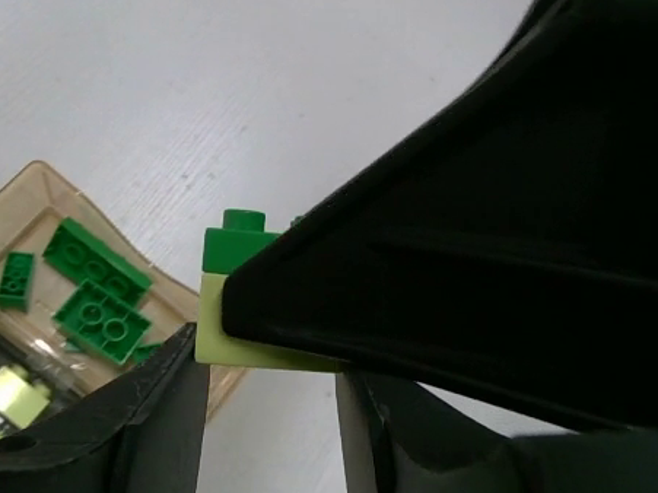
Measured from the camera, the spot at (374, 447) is 8 cm away.
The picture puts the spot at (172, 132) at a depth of 39 cm.
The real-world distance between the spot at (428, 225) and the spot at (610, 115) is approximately 3 cm.
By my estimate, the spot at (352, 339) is 11 cm from the camera.
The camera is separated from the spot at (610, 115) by 9 cm.
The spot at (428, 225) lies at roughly 10 cm from the camera.
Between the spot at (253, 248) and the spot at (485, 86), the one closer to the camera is the spot at (485, 86).
